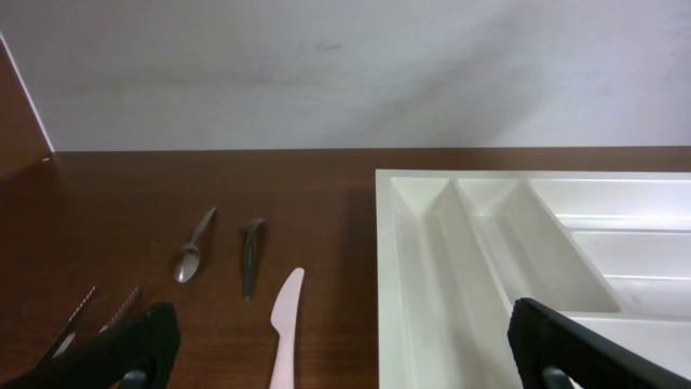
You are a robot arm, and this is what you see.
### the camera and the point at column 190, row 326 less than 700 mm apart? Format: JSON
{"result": true}

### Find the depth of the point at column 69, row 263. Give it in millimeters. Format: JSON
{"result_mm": 369}

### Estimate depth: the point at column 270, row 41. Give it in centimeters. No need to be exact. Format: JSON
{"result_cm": 53}

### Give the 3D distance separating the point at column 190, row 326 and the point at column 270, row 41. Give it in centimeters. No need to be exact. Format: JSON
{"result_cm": 42}

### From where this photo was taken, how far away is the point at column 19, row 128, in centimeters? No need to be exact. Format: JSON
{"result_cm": 57}

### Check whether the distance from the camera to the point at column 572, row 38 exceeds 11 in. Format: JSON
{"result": true}

